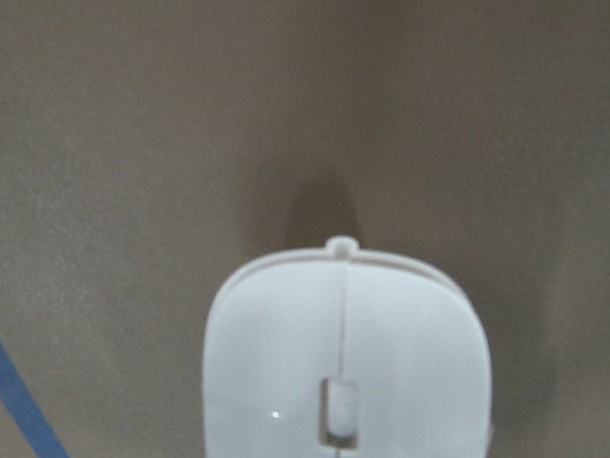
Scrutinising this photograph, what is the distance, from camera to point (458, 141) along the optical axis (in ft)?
0.413

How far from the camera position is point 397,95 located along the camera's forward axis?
0.395 ft

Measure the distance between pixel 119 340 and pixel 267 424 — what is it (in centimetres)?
5.2

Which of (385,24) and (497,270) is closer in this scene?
(385,24)

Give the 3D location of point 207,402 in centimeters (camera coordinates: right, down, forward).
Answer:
(-2.5, 4.5, 14.1)

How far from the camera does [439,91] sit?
0.120 meters

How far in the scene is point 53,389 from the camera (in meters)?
0.171

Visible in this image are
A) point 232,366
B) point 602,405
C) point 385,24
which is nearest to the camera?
point 385,24

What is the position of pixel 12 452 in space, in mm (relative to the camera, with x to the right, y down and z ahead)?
(-102, 78, 187)

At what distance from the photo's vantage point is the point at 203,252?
143 mm

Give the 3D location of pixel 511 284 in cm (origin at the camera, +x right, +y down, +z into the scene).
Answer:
(5.5, 1.5, 14.7)

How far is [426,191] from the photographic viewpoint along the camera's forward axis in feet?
0.435

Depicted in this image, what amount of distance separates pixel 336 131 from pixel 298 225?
2.7 centimetres

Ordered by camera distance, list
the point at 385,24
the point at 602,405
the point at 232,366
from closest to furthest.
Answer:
the point at 385,24, the point at 232,366, the point at 602,405

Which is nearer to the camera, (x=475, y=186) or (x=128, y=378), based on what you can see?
(x=475, y=186)

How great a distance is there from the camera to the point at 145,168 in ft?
0.428

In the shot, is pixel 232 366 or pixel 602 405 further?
pixel 602 405

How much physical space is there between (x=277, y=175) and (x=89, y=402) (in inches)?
4.01

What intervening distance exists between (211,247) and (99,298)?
0.037 metres

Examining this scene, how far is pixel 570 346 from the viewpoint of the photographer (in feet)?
0.514

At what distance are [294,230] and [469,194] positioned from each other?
43 mm

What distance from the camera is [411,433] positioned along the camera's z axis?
14.3 centimetres
